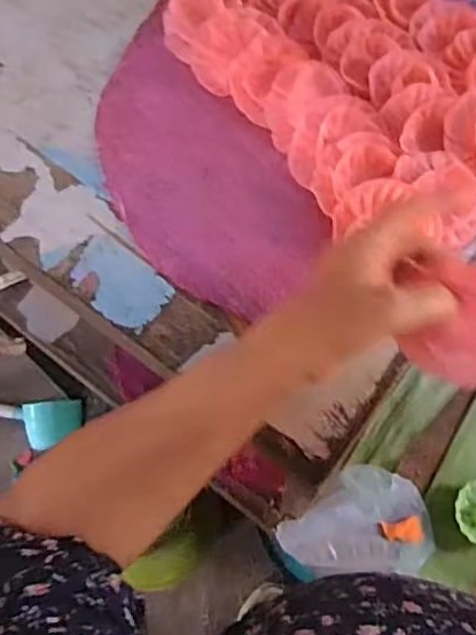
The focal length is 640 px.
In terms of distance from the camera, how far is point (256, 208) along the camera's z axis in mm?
459

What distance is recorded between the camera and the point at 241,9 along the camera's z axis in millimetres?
506

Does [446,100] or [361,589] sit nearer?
[361,589]

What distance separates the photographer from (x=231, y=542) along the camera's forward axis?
1314 mm

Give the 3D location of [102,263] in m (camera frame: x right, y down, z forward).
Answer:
(-0.095, -0.038, 0.455)

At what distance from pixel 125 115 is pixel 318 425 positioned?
0.928 feet

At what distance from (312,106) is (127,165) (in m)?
0.144

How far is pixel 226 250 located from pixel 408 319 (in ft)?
0.532

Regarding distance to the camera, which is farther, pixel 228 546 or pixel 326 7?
pixel 228 546

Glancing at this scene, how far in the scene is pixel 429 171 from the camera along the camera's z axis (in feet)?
1.486

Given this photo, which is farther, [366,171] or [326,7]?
[326,7]

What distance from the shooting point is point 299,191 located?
45.8cm

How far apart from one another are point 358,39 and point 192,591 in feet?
3.681

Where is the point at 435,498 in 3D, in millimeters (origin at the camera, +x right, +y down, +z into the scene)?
(188, 173, 604)

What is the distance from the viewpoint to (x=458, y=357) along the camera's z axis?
1.151 feet

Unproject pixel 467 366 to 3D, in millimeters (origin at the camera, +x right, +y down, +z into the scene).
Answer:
(127, 27, 349)

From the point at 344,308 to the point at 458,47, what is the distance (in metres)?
0.294

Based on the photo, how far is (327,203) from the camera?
447 mm

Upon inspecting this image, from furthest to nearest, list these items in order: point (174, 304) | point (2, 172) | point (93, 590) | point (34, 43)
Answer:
point (34, 43) → point (2, 172) → point (174, 304) → point (93, 590)

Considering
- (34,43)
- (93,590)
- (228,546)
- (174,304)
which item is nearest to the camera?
(93,590)

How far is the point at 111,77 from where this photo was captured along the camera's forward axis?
1.714 ft

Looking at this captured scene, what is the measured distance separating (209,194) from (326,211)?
8.7 cm

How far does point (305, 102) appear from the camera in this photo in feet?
1.560
